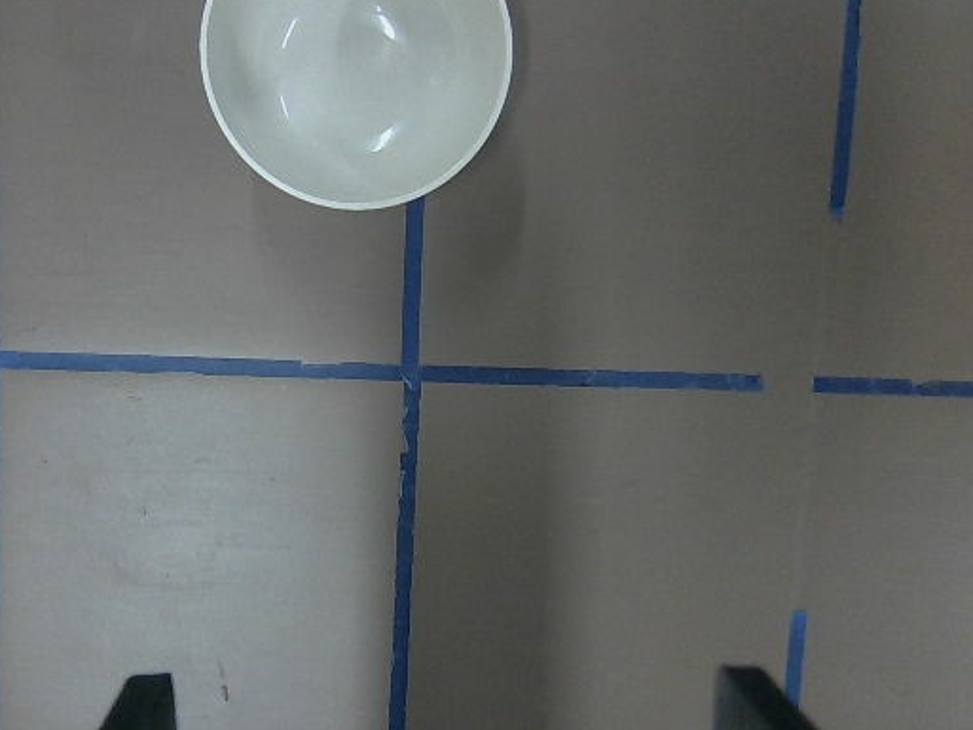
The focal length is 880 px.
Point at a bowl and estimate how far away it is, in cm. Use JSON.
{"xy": [359, 36], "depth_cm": 48.7}
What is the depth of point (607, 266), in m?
0.504
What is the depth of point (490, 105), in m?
0.451
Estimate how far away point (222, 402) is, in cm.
50.4
